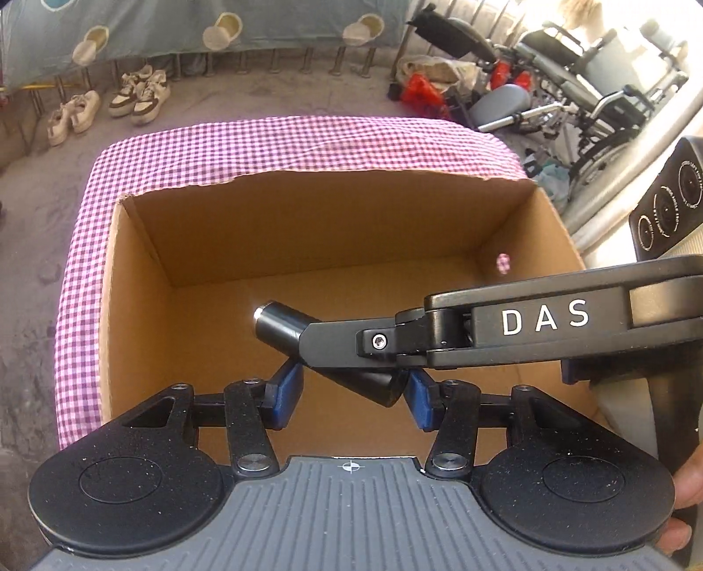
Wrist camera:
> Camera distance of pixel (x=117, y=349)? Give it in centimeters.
12.4
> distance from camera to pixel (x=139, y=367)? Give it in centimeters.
14.9
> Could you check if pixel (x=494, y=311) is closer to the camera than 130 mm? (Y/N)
Y.
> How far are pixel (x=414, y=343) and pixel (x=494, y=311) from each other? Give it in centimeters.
2.5
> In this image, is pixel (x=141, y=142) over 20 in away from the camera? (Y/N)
N.
